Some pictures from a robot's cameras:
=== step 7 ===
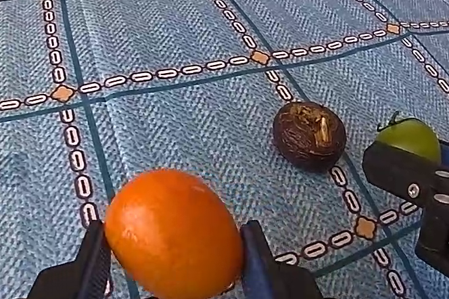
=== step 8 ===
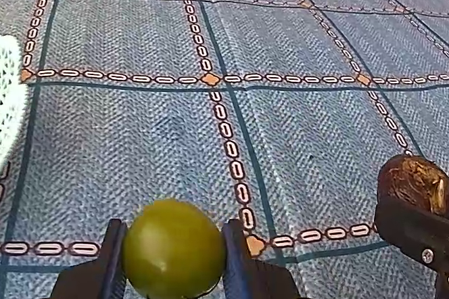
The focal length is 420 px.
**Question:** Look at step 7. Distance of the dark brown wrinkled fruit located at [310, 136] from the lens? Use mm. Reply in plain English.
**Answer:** Somewhere near 198 mm.

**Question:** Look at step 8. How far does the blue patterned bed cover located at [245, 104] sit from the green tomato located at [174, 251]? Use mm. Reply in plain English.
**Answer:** About 181 mm, straight-line.

